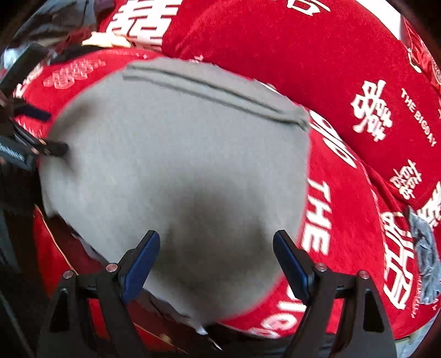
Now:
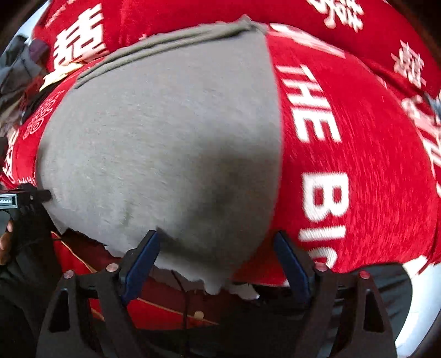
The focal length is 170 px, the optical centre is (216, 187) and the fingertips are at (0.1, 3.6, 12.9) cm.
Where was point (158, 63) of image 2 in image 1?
[217, 116]
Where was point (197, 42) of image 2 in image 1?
[257, 114]
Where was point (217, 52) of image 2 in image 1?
[269, 136]
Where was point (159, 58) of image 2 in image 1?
[220, 110]
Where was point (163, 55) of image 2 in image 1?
[224, 110]
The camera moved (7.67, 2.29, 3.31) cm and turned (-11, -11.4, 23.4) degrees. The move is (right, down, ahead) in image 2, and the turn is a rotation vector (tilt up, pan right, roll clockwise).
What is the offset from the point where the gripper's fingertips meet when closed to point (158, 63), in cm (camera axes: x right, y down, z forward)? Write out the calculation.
Same point in image 1: (217, 116)
Lens distortion: too large to triangulate
Estimated depth ≈ 17.1 cm
Right of the camera ≈ -7.7 cm
Down from the camera ≈ -16.4 cm
Offset = (right, down, depth) - fingertips = (-7.7, -16.4, 17.1) - (0.1, 3.6, 12.9) = (-7.8, -20.0, 4.2) cm
Between the fingers? no
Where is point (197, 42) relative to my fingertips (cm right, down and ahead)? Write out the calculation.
Same point in image 1: (257, 114)
Lens distortion: too large to triangulate
Estimated depth ≈ 18.2 cm
Right of the camera ≈ -2.8 cm
Down from the camera ≈ -21.5 cm
Offset = (right, down, depth) - fingertips = (-2.8, -21.5, 18.2) - (0.1, 3.6, 12.9) = (-2.9, -25.1, 5.3) cm
Between the fingers? no
